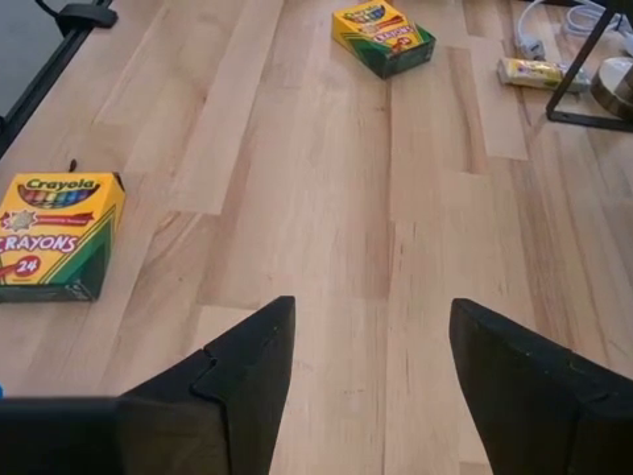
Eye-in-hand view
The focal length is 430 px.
how far forward along the tool axis is the yellow Crayola crayon box at [41, 263] relative to the finger tips
Answer in millimetres. No need to be exact.
Answer:
162
Does the yellow Crayola crayon box at [41, 263] appear on the left or right relative to the tool tip?
Answer:
left
